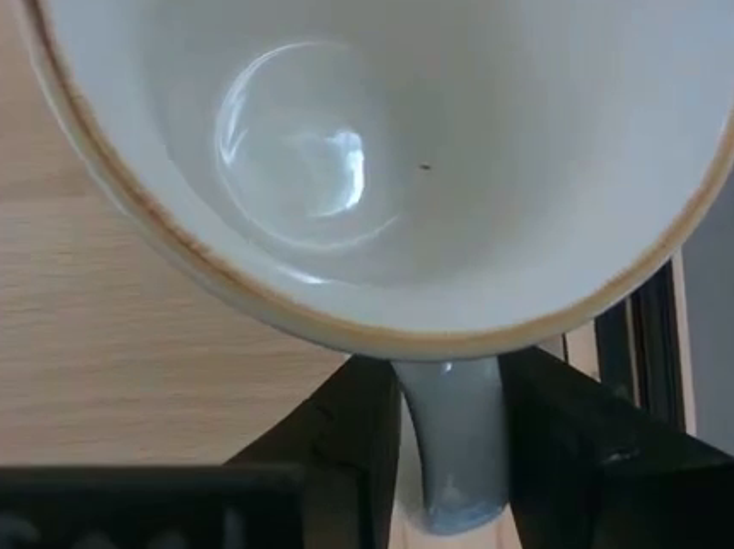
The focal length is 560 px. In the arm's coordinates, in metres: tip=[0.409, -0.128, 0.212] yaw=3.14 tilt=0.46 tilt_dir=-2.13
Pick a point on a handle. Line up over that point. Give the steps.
Handle: at (451, 391)
Where the gripper would land: (360, 313)
Error right in the picture ≈ -0.006 m (measured in the arm's xy plane; from this camera angle, the point appears right of the landing spot)
Error up in the picture ≈ -0.003 m
Picture right, in the arm's axes = (cos(yaw), sin(yaw)) = (cos(3.14), sin(3.14)) = (-1.000, 0.002)
Picture up, in the arm's axes = (-sin(yaw), cos(yaw)) = (-0.002, -1.000)
Move = error right × picture right + error up × picture up = -0.006 × (-1.000, 0.002) + (-0.003) × (-0.002, -1.000) = (0.006, 0.003) m
Target = tip + move = (0.409, -0.128) + (0.006, 0.003) = (0.415, -0.125) m
Length of the move = √(0.006² + 0.003²) = 0.007 m
Lined up to begin with (within 0.02 m)? 0.007 < 0.02, so yes
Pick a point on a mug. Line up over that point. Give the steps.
Mug: at (407, 145)
Where the gripper would land: (360, 313)
Error right in the picture ≈ -0.004 m
Error up in the picture ≈ 0.041 m
Picture right, in the arm's axes = (cos(yaw), sin(yaw)) = (cos(3.14), sin(3.14)) = (-1.000, 0.002)
Picture up, in the arm's axes = (-sin(yaw), cos(yaw)) = (-0.002, -1.000)
Move = error right × picture right + error up × picture up = -0.004 × (-1.000, 0.002) + 0.041 × (-0.002, -1.000) = (0.004, -0.041) m
Target = tip + move = (0.409, -0.128) + (0.004, -0.041) = (0.413, -0.169) m
Length of the move = √(0.004² + (-0.041)²) = 0.041 m
Lined up to begin with (within 0.02 m)? 0.041 ≥ 0.02, so no
